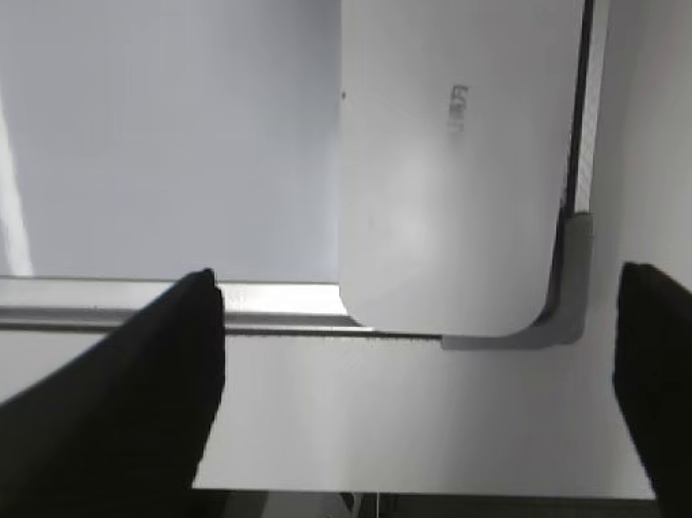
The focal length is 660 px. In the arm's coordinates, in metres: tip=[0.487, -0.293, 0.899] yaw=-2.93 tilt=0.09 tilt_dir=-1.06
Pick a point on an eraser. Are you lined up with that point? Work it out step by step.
Eraser: pixel (455, 96)
Where the gripper would land: (418, 179)
Error right in the picture: about 0.010 m
Error up in the picture: about 0.023 m
Picture right, in the arm's axes = (cos(yaw), sin(yaw)) = (cos(-2.93), sin(-2.93)) = (-0.978, -0.210)
Picture up, in the arm's axes = (-sin(yaw), cos(yaw)) = (0.210, -0.978)
Move = error right * picture right + error up * picture up = 0.010 * (-0.978, -0.210) + 0.023 * (0.210, -0.978) = (-0.005, -0.025) m
Goal = tip + move = (0.487, -0.293) + (-0.005, -0.025) = (0.482, -0.318) m
Distance to move = sqrt((-0.005)^2 + (-0.025)^2) = 0.025 m
Lined up (within 0.02 m)? 0.025 >= 0.02, so no
